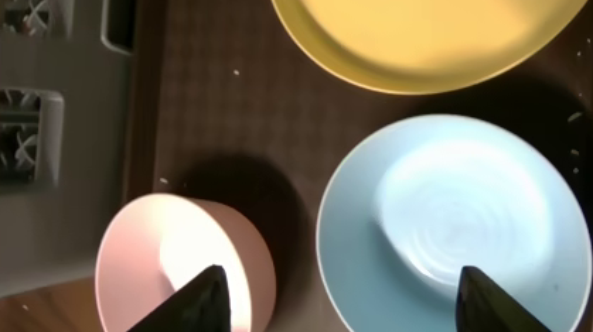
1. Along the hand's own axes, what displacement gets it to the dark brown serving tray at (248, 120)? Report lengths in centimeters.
Left 5.8cm / down 4.1cm / forward 20.1cm.
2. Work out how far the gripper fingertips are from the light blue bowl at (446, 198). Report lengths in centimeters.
15.8cm.
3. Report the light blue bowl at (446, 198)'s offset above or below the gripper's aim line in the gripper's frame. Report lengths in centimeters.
Down 5.8cm.
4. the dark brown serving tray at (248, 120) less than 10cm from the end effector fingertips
No
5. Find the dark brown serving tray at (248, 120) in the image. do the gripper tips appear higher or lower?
Lower.
